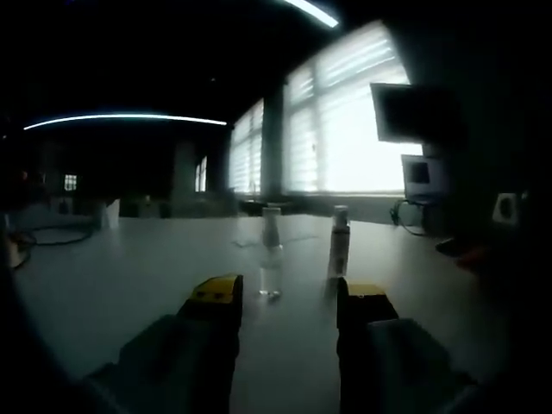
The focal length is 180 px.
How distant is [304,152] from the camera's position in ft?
6.857

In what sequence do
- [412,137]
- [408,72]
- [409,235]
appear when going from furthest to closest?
1. [408,72]
2. [412,137]
3. [409,235]

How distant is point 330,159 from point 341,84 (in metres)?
0.839

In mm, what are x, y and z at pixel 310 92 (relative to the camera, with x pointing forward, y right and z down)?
(1972, 357, -1323)

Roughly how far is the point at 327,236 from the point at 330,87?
178.7 centimetres

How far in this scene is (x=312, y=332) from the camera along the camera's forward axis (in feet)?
0.479

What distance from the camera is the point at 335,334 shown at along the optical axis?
14.0 centimetres

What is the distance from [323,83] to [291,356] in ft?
7.541

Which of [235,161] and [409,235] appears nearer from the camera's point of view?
[409,235]

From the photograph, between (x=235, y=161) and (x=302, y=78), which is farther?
(x=235, y=161)

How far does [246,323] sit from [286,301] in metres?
0.068

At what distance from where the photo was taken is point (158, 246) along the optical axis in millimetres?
399

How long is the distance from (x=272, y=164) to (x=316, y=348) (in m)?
2.655

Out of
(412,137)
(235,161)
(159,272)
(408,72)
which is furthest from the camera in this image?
(235,161)

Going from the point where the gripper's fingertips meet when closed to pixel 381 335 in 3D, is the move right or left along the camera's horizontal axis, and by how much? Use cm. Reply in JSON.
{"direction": "right", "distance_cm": 3.8}

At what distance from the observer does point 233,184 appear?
3.994m

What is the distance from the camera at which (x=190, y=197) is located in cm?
104.8

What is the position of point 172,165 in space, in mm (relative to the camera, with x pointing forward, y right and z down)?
(4054, -2788, -894)

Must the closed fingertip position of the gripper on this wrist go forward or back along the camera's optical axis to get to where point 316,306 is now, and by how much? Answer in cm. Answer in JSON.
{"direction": "forward", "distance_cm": 7.2}

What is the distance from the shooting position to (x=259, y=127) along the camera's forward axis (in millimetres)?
3070

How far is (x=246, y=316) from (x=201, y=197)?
1.032 metres

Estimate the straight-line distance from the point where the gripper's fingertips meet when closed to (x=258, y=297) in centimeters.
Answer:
12.7

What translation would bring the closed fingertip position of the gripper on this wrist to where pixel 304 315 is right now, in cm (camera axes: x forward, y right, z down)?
(5.4, 2.8, 8.0)

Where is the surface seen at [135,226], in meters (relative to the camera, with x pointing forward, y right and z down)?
(0.610, -0.638, 0.115)

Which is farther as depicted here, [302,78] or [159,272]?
[302,78]

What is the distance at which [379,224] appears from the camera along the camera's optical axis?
85.6cm

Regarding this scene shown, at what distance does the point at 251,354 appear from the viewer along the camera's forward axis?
11.4 cm
